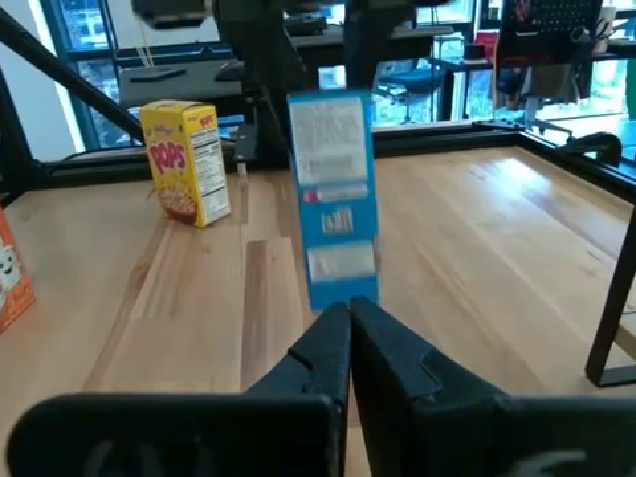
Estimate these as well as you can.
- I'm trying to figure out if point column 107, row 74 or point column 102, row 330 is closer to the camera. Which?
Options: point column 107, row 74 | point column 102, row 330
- point column 102, row 330
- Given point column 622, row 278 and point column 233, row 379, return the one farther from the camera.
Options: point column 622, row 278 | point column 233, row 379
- point column 233, row 379
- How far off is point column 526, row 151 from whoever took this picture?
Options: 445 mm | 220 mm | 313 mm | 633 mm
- 633 mm
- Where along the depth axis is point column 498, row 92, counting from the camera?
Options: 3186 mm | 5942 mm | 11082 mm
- 3186 mm
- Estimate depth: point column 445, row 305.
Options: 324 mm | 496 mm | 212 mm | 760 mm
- 324 mm
